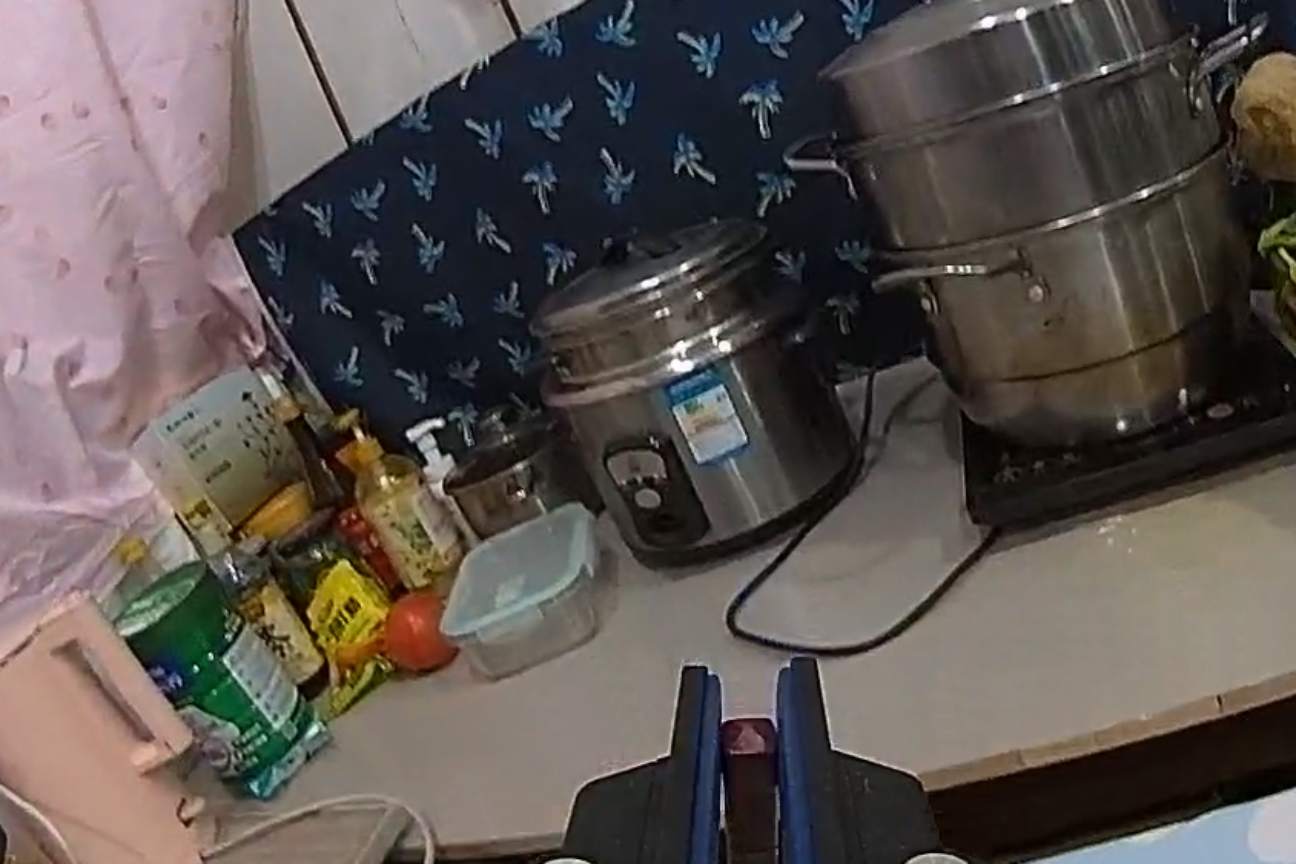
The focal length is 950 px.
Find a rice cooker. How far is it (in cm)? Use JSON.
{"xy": [707, 424], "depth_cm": 78.9}
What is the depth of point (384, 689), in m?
0.892
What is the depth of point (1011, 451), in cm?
71.1
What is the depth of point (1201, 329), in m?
0.619
